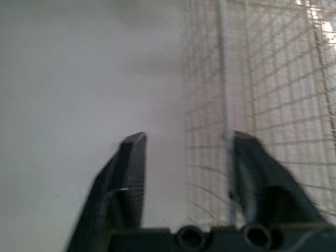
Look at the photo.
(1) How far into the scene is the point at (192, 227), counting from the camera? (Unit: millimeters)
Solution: 65 mm
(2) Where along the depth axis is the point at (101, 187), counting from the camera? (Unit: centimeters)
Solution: 6.8 cm
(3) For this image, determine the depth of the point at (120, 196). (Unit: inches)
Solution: 2.6 in
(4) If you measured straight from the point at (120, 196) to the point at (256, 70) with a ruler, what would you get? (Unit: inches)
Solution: 8.2 in
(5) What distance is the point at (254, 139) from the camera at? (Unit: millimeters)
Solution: 82 mm
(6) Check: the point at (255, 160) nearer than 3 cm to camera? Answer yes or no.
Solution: no
